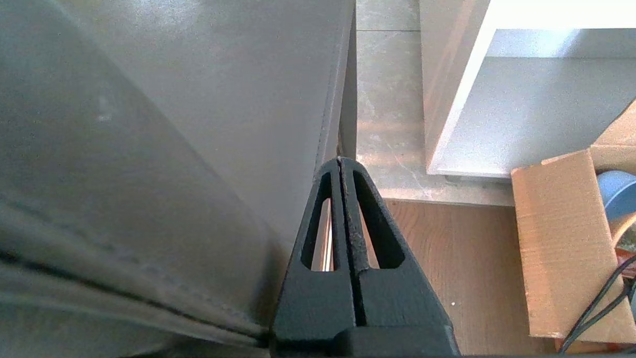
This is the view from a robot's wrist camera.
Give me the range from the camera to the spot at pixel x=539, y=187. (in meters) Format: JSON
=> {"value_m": 0.601}
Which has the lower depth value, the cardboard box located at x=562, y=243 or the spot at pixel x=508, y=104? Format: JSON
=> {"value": "cardboard box located at x=562, y=243"}
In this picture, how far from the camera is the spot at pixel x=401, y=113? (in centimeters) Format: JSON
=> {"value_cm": 92.1}
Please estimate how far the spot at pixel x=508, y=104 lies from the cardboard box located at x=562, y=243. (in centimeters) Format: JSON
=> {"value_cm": 34.1}
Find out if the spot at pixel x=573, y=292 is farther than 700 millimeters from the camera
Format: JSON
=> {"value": false}
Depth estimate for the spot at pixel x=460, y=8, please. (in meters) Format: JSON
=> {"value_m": 0.510}
